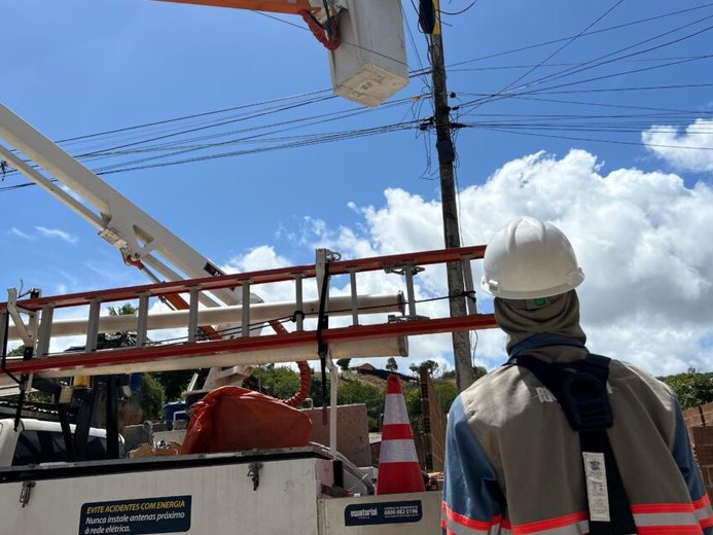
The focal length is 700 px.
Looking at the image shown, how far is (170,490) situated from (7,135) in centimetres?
476

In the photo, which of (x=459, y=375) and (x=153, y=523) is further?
(x=459, y=375)

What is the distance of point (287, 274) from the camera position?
13.7 feet

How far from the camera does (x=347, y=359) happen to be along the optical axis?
4480 mm

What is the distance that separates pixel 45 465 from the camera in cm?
366

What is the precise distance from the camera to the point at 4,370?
434cm

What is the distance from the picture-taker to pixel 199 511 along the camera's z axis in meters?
3.34

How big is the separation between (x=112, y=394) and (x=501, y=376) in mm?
3798

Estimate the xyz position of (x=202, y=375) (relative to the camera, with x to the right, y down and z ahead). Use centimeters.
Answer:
(-149, 104, 671)

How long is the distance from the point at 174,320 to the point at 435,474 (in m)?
2.36

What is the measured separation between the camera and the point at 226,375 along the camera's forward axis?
6.14 metres

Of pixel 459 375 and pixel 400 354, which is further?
pixel 459 375

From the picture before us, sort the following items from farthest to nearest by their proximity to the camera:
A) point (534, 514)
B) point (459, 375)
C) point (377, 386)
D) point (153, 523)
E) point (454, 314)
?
point (377, 386) > point (459, 375) > point (454, 314) > point (153, 523) > point (534, 514)

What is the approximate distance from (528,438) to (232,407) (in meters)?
2.32

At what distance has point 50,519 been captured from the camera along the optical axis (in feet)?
11.5

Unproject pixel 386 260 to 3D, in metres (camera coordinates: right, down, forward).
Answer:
(0.18, -0.04, 4.11)

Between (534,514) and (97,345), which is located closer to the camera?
(534,514)

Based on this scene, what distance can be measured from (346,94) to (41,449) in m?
3.59

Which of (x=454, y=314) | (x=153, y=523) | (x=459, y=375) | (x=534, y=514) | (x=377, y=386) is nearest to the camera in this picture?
(x=534, y=514)

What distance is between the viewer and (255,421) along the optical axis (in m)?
3.79

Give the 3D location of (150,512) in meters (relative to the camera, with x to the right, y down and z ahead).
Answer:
(-1.01, 1.20, 3.38)

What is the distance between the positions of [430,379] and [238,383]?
3.73 metres

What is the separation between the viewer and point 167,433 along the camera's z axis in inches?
224
